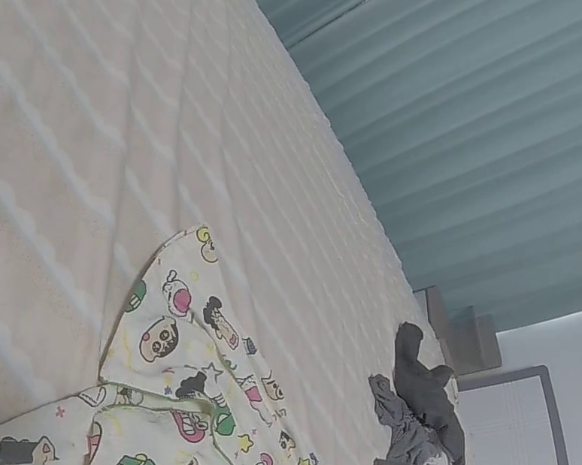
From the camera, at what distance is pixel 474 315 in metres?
2.002

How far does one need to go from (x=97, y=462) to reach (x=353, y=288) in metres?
0.746

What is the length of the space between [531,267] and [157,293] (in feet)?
6.173

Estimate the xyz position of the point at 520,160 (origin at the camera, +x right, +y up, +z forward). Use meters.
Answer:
(0.932, 0.296, 1.520)

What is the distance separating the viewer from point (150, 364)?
0.316 meters

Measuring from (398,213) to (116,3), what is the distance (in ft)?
4.822

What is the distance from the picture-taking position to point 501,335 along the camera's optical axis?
6.365ft

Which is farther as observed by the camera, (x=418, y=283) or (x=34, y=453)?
(x=418, y=283)

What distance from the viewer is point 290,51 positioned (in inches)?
57.48

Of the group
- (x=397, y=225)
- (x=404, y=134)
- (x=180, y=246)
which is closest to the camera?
(x=180, y=246)

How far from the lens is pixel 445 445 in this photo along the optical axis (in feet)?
2.902

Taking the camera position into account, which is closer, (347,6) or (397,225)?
(347,6)

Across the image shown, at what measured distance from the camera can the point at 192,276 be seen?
413 millimetres

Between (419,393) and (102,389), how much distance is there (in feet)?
2.852

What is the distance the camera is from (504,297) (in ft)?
6.148

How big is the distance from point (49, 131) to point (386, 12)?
1.359 meters

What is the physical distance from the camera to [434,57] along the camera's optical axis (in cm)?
139.0

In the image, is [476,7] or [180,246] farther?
[476,7]

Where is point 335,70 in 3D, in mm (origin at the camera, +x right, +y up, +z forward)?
(187, 616, 1481)

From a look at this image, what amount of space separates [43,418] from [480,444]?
5.755 feet

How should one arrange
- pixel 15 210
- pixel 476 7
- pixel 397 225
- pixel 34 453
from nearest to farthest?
pixel 34 453 < pixel 15 210 < pixel 476 7 < pixel 397 225

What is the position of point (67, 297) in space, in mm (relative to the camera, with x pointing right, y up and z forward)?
(-179, -51, 275)

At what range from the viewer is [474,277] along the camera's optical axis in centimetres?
185.4
